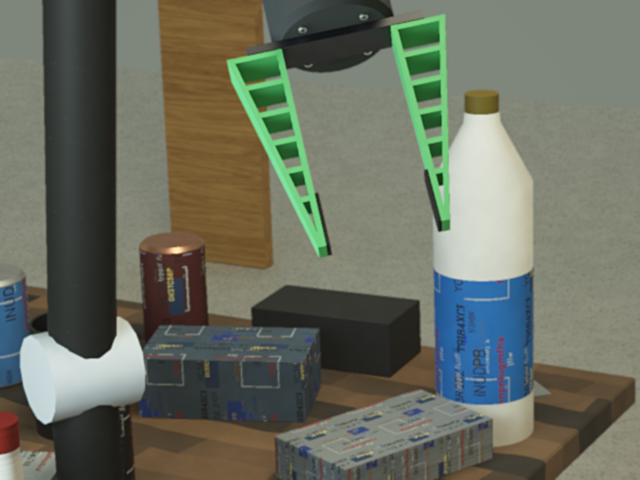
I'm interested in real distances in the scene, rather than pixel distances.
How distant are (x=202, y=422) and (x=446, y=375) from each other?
24.0 centimetres

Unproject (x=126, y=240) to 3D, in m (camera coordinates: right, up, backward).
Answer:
(-0.493, -0.001, -4.820)

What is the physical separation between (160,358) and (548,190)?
3.490 meters

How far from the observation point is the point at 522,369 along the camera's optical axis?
5.493 ft

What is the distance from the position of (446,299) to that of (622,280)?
277.1cm

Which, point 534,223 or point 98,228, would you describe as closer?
point 98,228

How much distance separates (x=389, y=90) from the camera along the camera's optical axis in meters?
6.473

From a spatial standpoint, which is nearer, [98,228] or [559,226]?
[98,228]

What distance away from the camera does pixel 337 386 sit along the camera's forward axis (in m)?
1.838

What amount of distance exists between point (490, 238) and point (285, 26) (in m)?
0.629

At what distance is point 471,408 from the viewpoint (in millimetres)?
1673

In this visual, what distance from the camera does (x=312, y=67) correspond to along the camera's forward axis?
41.96 inches

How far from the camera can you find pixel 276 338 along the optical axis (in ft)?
5.897

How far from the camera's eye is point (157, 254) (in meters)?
1.880

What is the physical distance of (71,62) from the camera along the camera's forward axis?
1.268 metres

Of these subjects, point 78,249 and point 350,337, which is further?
point 350,337

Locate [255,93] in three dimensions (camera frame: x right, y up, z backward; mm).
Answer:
(-35, 80, -1028)
